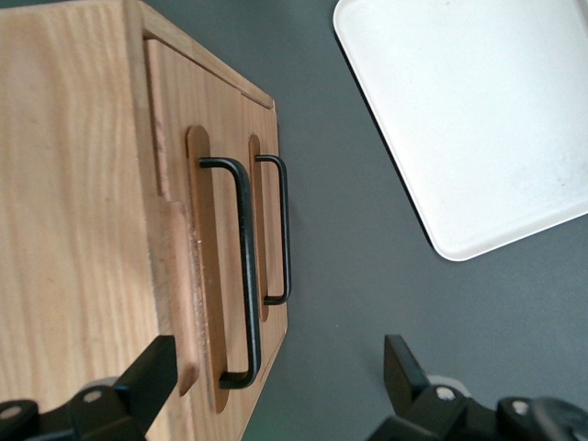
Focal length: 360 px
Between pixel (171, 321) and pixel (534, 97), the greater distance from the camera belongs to pixel (534, 97).
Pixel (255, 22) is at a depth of 48.5 centimetres.
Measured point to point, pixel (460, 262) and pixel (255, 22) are 43.9 centimetres apart.
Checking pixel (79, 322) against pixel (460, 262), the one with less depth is pixel (79, 322).
